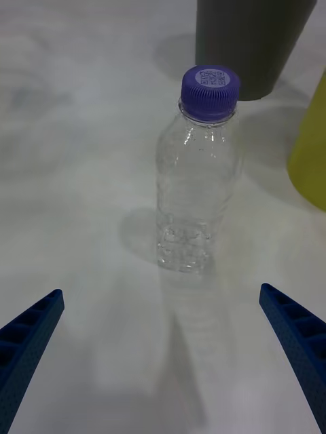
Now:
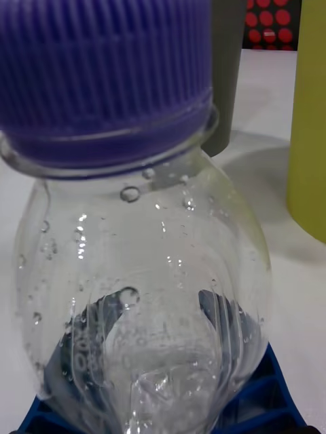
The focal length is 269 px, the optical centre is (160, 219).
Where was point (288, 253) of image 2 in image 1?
[271, 188]
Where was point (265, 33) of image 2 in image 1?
out of view
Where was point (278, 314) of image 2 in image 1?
[246, 218]
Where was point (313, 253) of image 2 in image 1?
[287, 193]
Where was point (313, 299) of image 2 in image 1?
[271, 217]
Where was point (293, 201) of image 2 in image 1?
[292, 155]
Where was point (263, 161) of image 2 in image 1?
[291, 116]
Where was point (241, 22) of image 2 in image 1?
out of view
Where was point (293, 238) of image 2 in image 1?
[279, 180]
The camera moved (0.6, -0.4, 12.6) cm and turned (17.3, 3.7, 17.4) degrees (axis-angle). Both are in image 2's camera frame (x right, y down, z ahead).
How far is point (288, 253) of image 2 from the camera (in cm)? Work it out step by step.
In image 1: (271, 188)
Lens distortion: small
Corrected for the turn = (271, 188) rotated by (-17.3, -3.7, -17.4) degrees = (249, 240)
Parallax in x = 249 - 288 = -39 px
Pixels from centre = 249 - 160 = 89 px
Depth = (focal length * move right - pixels from centre * move ahead) / parallax = (269 * 0.6 - 89 * 12.6) / (-39) = (161.4 - 1121.4) / (-39) = -960 / (-39) = 24.6 cm
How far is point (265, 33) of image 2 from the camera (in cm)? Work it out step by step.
In image 1: out of view, so can't triangulate
Depth ~ 96.2 cm
